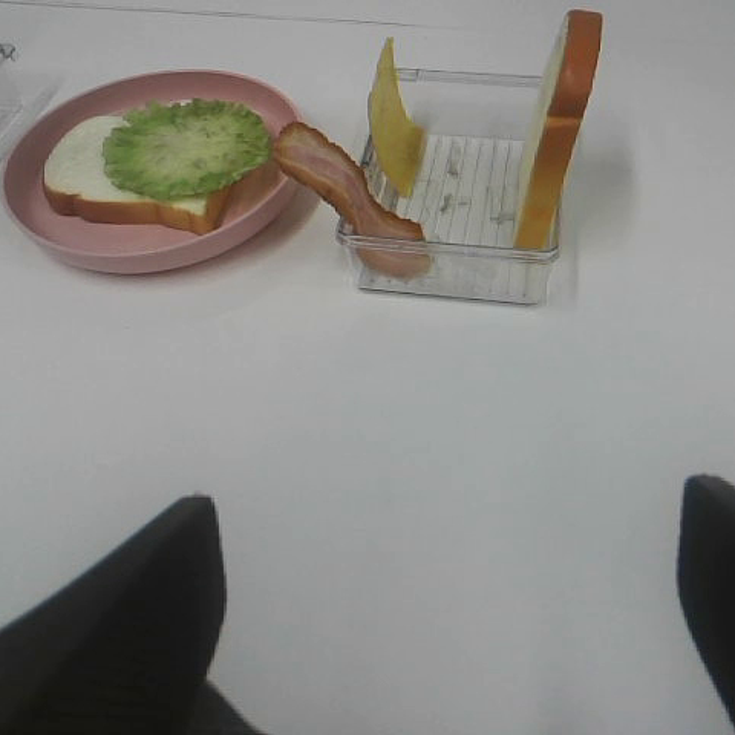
How big is the gap between the gripper tips and the slice at (570,69) in centimetres?
Answer:
36.3 cm.
whats the distance gripper tips -> the bacon at (308,156)
Measure in centimetres.
Answer:
36.3 cm.
